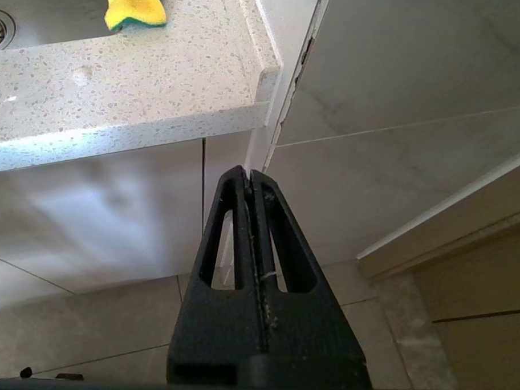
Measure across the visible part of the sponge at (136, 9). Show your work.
True size ≈ 4.9 cm
Opposite edges: (108, 9), (163, 9)
Size in the image = 163 − 108 = 55 px
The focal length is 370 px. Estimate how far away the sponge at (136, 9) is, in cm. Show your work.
Depth = focal length × true size / size in the image = 370 × 4.9 / 55 = 33.0 cm
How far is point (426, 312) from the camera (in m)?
0.990
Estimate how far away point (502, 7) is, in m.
0.243
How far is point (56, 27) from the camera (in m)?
0.601
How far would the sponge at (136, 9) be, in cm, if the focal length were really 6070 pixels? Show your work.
Depth = focal length × true size / size in the image = 6070 × 4.9 / 55 = 540.8 cm
